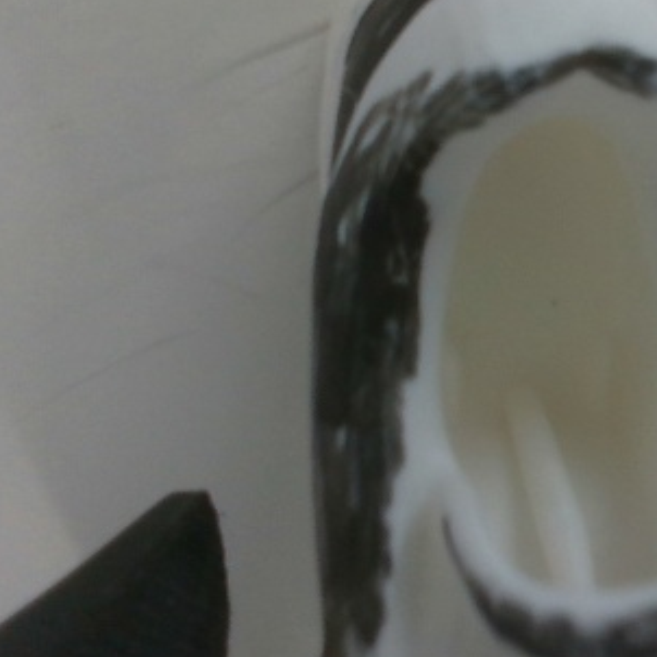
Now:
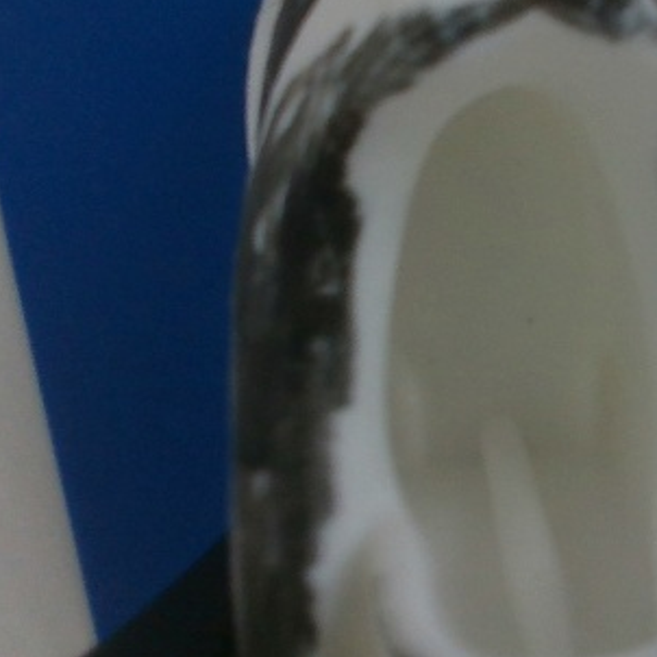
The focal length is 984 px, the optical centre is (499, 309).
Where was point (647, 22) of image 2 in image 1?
moved
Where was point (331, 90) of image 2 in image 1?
moved
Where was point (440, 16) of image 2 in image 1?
moved
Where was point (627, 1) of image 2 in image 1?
moved
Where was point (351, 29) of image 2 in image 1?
moved
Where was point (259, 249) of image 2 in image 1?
moved
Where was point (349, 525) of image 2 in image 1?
moved
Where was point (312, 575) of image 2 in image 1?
on the gripper
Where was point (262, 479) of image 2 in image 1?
on the gripper
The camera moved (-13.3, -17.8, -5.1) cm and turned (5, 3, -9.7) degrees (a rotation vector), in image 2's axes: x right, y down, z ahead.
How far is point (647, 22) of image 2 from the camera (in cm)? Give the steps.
In image 1: it moved, so can't triangulate
Estimated depth ≈ 12.2 cm
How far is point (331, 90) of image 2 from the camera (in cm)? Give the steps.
In image 1: it moved, so can't triangulate
Estimated depth ≈ 9.9 cm
